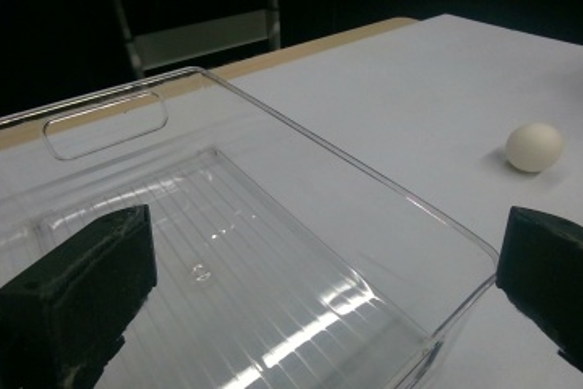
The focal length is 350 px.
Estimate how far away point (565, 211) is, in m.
0.265
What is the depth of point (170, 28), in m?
1.714
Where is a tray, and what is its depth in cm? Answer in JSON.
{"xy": [219, 243], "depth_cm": 24.6}
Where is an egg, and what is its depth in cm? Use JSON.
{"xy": [531, 146], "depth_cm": 27.6}
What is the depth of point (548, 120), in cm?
36.7
